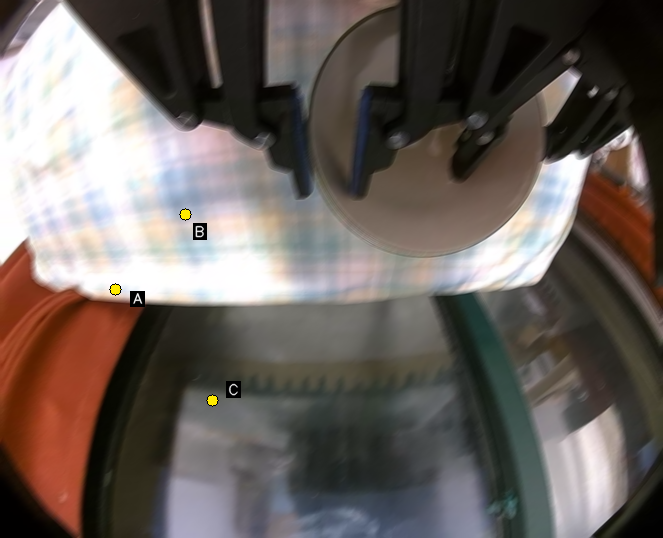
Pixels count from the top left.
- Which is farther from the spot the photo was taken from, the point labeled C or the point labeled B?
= point labeled C
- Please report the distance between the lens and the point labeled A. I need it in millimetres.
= 336
